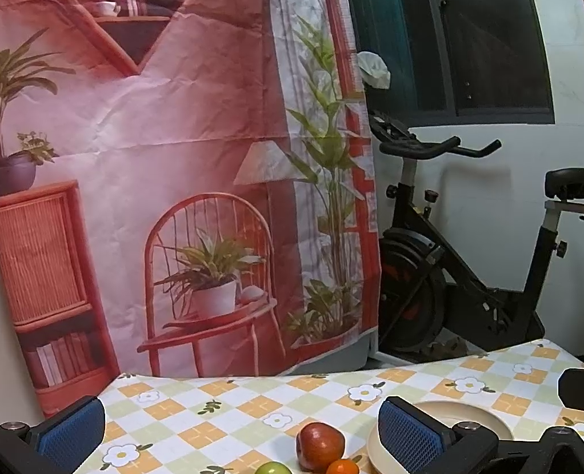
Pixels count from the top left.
In camera coordinates, the point at column 125, row 299 has a depth of 96.8 cm.
Along the camera's viewing axis, the point at column 51, row 8 is 79.1 cm out.
Judging by eye, the point at column 235, row 83 is 115.2 cm from the camera.
The estimated depth of the point at column 247, row 233 from the camera is 121.2 cm.
Measured from the camera, the closer of the point at column 548, row 357 and the point at column 51, row 101 is the point at column 548, row 357.
The picture puts the point at column 263, row 205 at a depth of 124.4 cm.
Measured in 3D, the distance from the point at column 247, row 233 to the point at column 51, row 101 is 64.0 cm.
